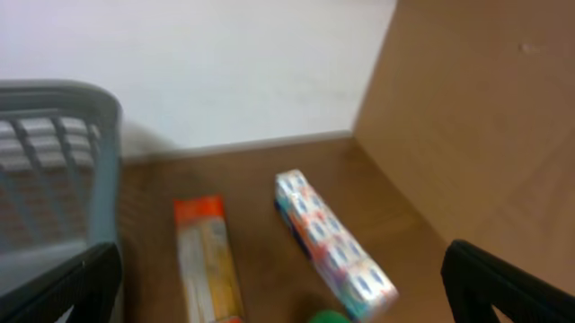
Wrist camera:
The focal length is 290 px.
Looking at this photo, what's the depth of the spot at pixel <382, 145> in cm?
74.0cm, roughly.

I'd like to know how much farther the spot at pixel <354, 96> is than the spot at pixel <125, 206> from where the camera is. [cm]
Around 22.5cm, I think.

What's the range from the camera to the spot at pixel <562, 201> in cm?
It's 41.5cm away.

How far is the spot at pixel <24, 71> from where the picture was taken in cm?
Close to 47.2cm.

How far from the camera would you say the spot at pixel <173, 73> is in cm?
Depth: 55.8cm.

So how far away from us is the spot at pixel <351, 80> in this picture in cm?
It's 73.1cm away.

